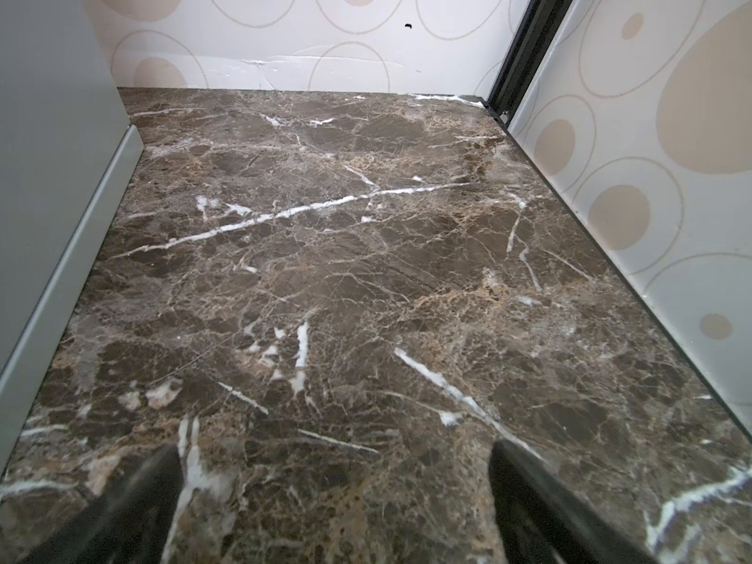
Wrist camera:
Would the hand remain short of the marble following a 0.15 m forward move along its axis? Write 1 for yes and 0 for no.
0
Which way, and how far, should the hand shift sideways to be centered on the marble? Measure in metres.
0.013 m to the right
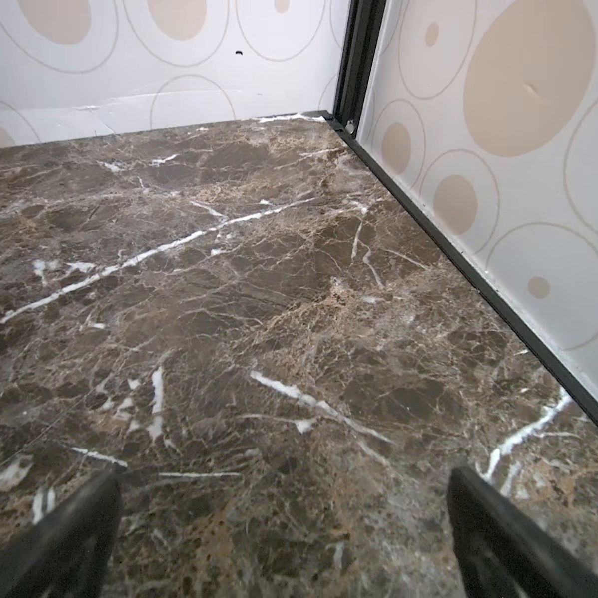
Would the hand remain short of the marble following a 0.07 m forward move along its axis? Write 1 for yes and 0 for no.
1
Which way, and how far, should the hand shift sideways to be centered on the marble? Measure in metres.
0.046 m to the left
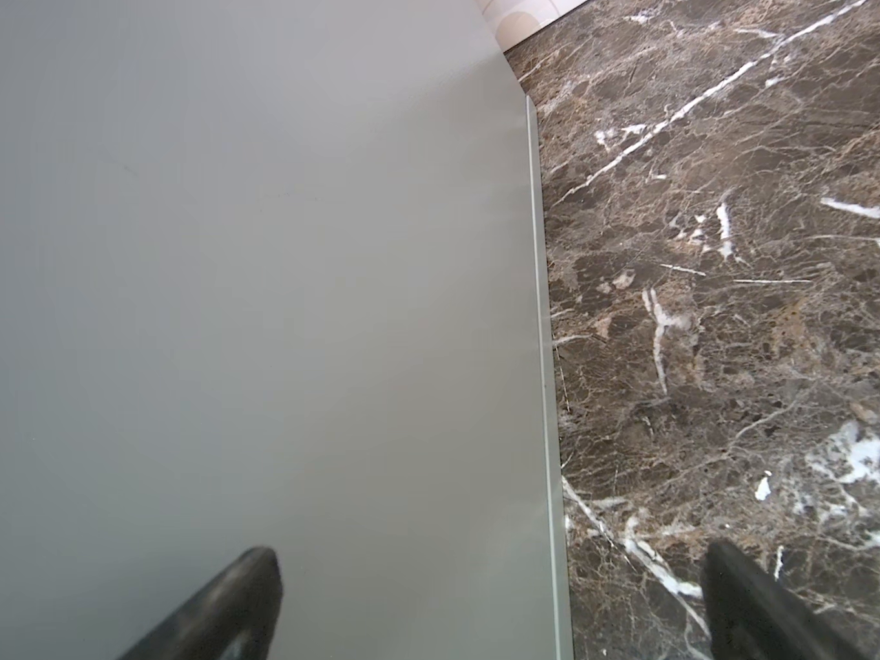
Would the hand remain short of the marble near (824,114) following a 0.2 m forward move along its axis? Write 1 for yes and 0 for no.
1
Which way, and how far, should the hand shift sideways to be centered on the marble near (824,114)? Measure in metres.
0.224 m to the right
